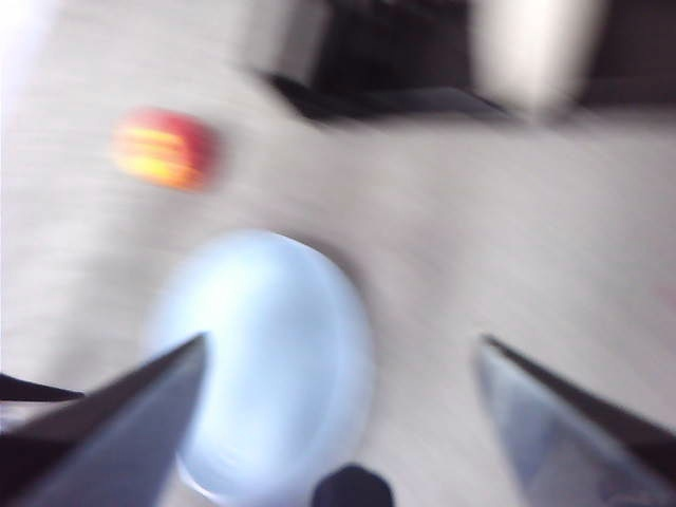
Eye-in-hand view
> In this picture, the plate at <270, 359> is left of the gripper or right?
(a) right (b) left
(b) left
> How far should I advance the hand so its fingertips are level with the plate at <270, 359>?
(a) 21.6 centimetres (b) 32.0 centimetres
(a) 21.6 centimetres
